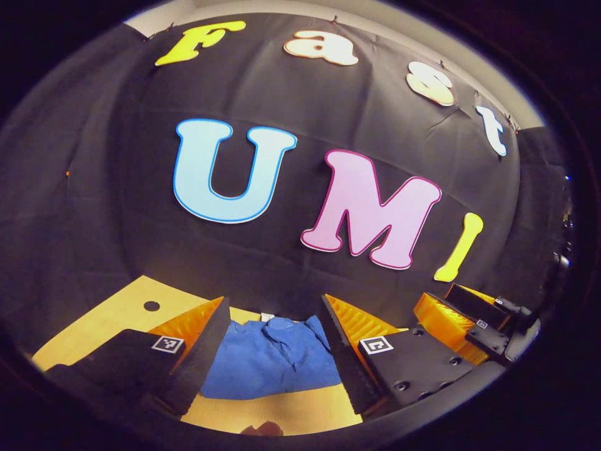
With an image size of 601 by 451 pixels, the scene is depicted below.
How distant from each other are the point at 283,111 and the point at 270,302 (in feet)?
2.188

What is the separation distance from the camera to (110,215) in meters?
0.492

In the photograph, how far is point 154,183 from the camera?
482mm

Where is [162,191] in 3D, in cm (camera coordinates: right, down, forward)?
(-41.2, -12.0, 49.3)

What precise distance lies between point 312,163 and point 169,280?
0.663 m

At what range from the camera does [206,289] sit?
2.000ft

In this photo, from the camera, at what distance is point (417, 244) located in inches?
22.38

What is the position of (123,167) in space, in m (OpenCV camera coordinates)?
(-0.588, -0.235, 0.454)

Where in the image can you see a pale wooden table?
(93,326)

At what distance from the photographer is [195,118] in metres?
0.427

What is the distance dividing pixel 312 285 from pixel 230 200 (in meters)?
0.383

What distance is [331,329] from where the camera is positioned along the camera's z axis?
0.110 m

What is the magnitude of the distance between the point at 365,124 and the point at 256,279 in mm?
614

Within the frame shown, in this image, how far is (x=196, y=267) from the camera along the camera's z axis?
1.901 ft

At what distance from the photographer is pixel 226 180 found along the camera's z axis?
0.494 meters

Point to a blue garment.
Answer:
(268, 360)
